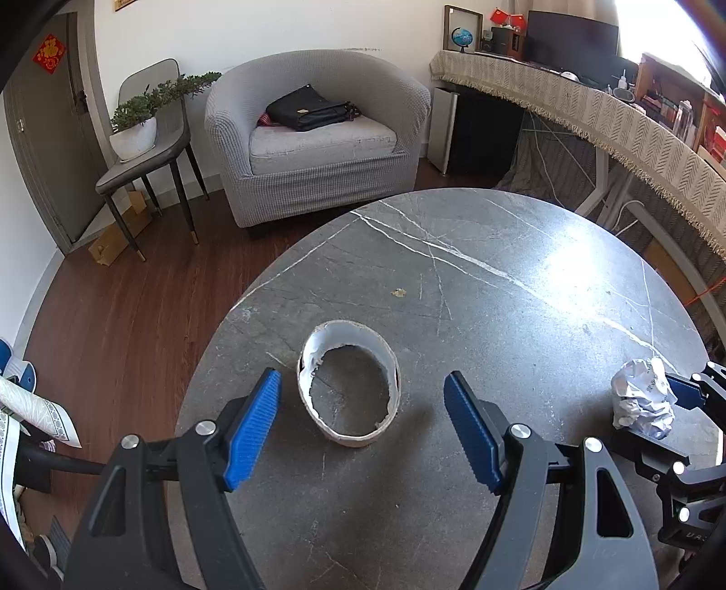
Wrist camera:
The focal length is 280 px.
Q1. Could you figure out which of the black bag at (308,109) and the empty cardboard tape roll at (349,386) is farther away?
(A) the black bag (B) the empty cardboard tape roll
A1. (A) the black bag

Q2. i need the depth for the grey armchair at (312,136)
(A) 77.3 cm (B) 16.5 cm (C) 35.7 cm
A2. (A) 77.3 cm

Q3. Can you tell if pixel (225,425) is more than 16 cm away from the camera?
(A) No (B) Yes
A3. (A) No

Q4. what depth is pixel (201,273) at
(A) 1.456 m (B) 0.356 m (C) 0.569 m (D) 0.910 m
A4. (D) 0.910 m

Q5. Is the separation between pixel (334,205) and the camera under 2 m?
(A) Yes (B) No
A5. (A) Yes

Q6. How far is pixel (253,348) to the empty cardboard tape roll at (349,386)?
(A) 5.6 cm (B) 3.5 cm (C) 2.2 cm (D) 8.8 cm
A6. (A) 5.6 cm

